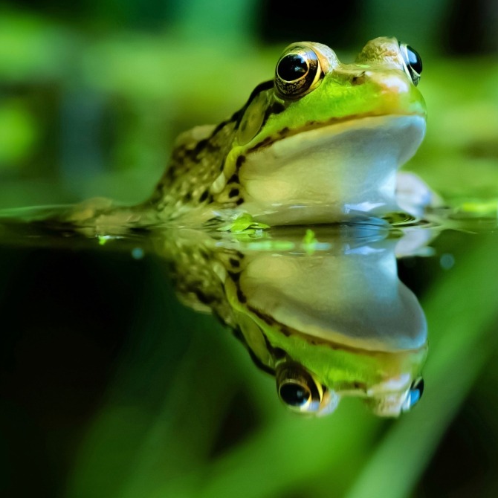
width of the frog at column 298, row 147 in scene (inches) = 1.2
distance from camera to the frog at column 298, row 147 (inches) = 7.2
